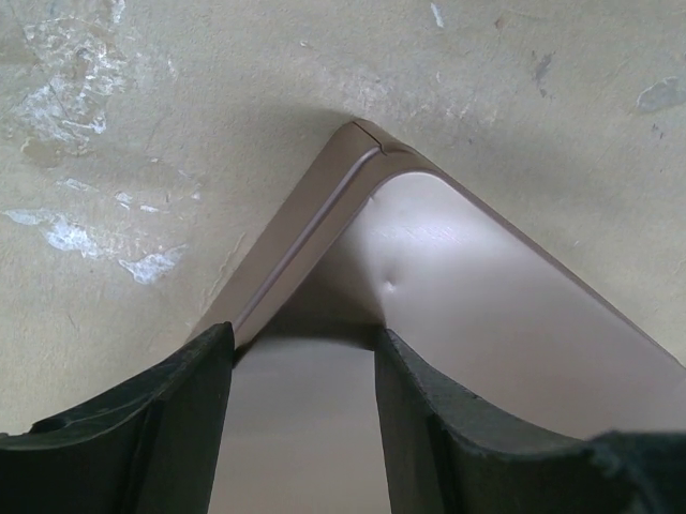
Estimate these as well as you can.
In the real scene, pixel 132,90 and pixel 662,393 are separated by 253 millimetres, point to point.
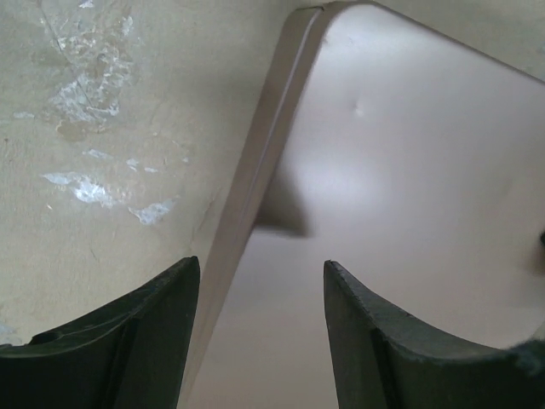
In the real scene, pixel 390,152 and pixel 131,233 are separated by 163 millimetres, point to point.
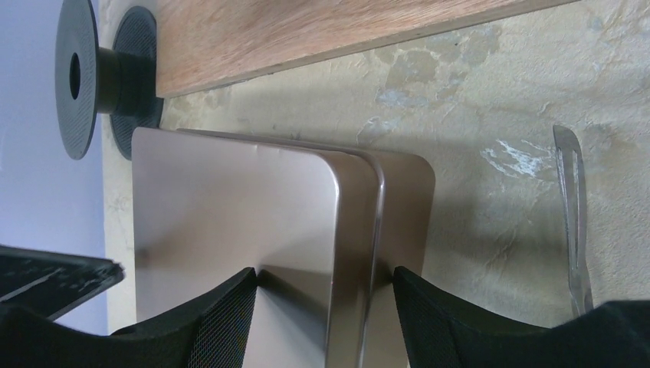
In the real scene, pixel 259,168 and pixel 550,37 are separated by 133 millimetres, point to point.
